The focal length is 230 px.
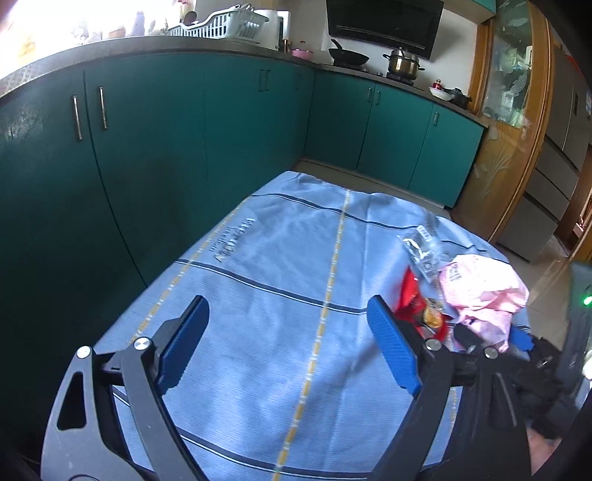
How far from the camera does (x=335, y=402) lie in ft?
0.481

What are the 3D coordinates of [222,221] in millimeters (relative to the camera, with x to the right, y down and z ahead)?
(-91, -23, 313)

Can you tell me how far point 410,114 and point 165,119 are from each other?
4.817ft

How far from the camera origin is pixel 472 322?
0.530 feet

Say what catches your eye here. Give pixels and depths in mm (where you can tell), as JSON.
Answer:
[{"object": "red wrapper", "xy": [418, 307], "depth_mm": 194}, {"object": "pink bag", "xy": [481, 292]}, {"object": "clear wrapper", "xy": [422, 248]}]

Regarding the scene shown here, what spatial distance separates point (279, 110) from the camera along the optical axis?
1042 mm

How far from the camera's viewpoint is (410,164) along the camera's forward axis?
4.658 feet

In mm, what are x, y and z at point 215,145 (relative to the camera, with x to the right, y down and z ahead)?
(-247, -318, 715)

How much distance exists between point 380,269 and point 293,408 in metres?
0.189

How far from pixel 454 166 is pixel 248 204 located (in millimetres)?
1640

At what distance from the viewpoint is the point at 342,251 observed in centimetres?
28.8

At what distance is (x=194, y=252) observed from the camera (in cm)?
25.9

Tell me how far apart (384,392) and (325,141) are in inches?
66.09

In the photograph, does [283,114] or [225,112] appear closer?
[225,112]

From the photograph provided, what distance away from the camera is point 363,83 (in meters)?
1.218

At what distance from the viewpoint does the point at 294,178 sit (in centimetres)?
40.7

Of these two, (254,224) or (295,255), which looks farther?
(254,224)

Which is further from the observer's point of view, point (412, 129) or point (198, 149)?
point (412, 129)
